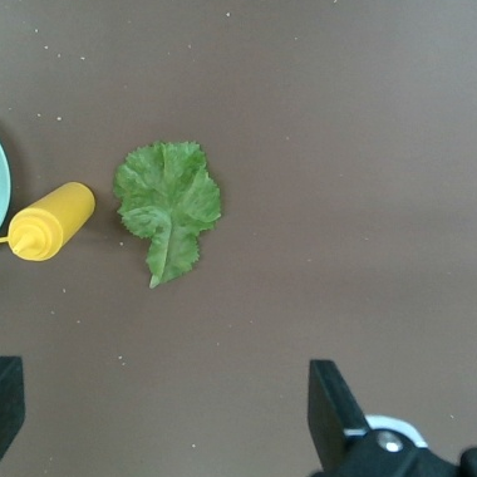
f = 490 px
For my lab report, what is the width of the green lettuce leaf (cm)? 11.0 cm
distance from camera to the yellow squeeze bottle (cm)? 41.2 cm
How far does the green lettuce leaf lie from the point of view of this shot (cm)? 54.2 cm
